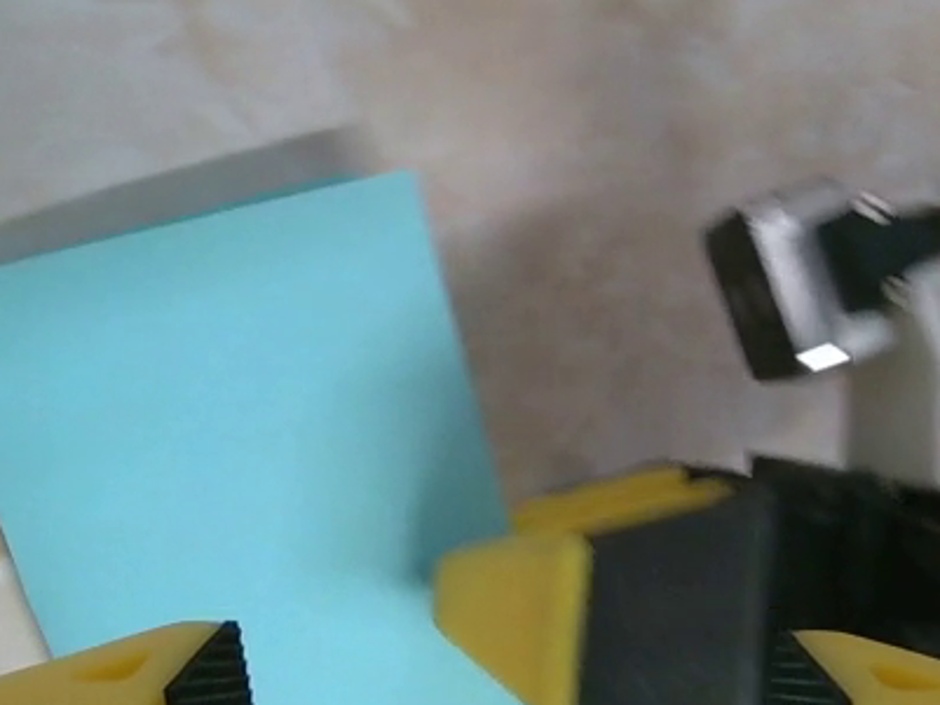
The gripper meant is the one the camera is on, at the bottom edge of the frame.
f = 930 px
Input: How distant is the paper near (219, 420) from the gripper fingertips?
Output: approximately 11.0cm
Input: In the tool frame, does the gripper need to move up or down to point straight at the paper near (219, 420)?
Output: down
